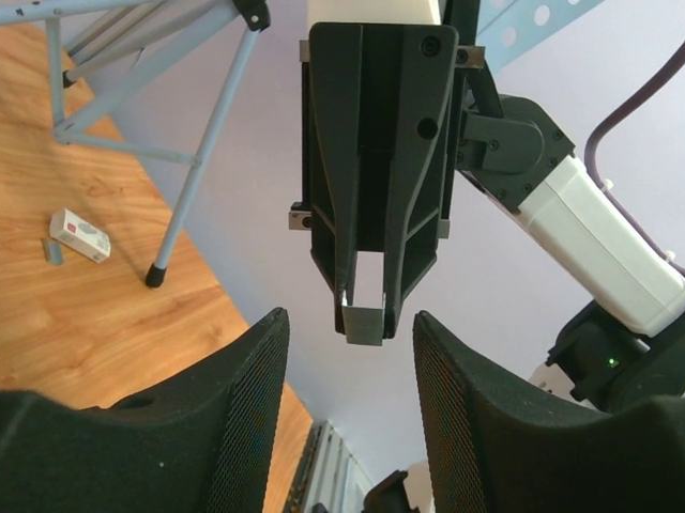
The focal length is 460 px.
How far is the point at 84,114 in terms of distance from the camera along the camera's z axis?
48.4 centimetres

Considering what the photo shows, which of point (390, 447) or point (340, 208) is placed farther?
point (390, 447)

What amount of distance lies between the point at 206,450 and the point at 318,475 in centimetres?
64.0

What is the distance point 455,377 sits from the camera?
8.8 cm

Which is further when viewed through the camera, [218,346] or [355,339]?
[218,346]

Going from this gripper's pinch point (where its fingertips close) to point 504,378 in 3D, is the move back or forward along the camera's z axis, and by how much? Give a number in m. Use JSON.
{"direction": "back", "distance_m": 0.060}

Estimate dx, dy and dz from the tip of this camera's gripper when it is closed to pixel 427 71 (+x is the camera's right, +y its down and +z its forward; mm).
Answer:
(31, -92, 30)

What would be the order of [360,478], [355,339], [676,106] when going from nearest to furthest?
1. [355,339]
2. [676,106]
3. [360,478]

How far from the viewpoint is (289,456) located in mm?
598

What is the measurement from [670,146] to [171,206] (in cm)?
76.8

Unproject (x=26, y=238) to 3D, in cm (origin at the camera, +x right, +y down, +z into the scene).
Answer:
(-27.6, -1.5, 40.5)

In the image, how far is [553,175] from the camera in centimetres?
29.5

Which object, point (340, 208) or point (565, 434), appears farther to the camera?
point (340, 208)

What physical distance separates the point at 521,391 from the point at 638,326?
345 mm

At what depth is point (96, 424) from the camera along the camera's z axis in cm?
4.3

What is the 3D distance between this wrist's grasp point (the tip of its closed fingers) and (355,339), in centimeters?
0.8

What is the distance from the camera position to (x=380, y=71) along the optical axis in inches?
7.50

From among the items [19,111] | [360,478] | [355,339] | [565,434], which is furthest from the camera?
[360,478]

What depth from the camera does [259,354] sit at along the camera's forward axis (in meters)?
0.10

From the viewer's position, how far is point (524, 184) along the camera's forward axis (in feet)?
0.96

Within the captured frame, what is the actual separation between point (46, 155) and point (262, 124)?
31.6 centimetres

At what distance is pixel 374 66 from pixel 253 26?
33.0 cm

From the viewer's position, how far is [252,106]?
73.3 centimetres

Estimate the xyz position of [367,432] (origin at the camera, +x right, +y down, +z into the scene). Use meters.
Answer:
(0.044, 0.305, 0.796)

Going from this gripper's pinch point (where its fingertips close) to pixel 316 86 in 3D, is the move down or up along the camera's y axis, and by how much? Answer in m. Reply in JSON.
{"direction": "up", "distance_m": 0.088}

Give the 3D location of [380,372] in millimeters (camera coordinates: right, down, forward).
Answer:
(64, 196, 776)

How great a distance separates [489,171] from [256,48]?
564 millimetres
